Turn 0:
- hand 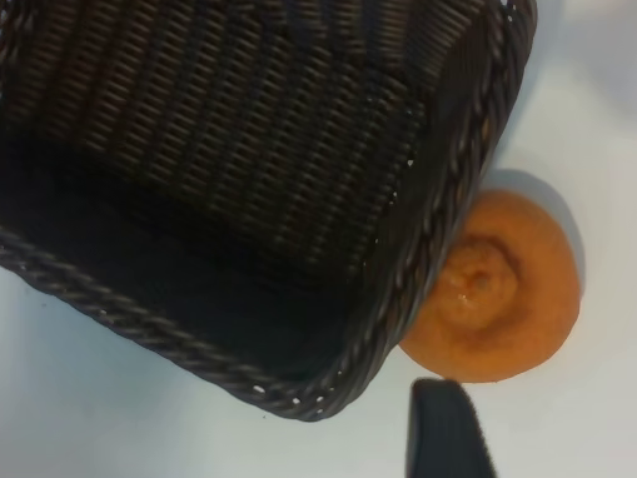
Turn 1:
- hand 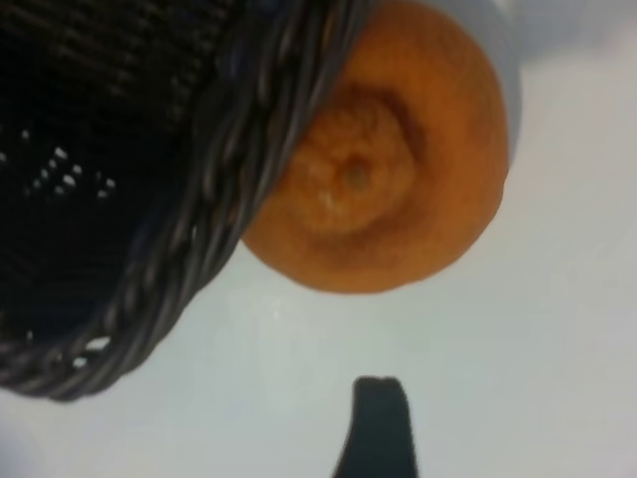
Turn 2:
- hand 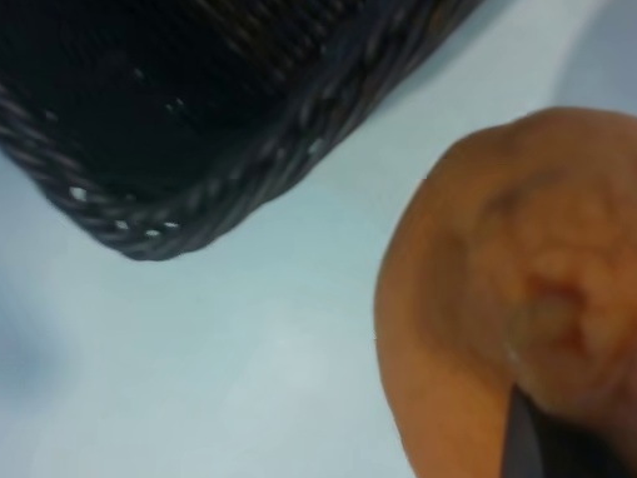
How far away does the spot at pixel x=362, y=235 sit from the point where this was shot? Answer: 279 millimetres.
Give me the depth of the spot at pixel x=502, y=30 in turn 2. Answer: 256 millimetres.
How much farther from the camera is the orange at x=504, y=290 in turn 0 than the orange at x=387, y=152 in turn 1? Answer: 124 millimetres.
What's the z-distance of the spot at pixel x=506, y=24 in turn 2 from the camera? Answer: 255 millimetres.
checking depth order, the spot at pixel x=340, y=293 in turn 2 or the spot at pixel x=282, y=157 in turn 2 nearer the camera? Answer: The spot at pixel x=282, y=157 in turn 2.
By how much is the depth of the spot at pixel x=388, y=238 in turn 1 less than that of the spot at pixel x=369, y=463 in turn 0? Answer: 160 millimetres.
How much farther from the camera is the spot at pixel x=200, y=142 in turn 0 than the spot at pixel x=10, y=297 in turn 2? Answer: 54 millimetres.
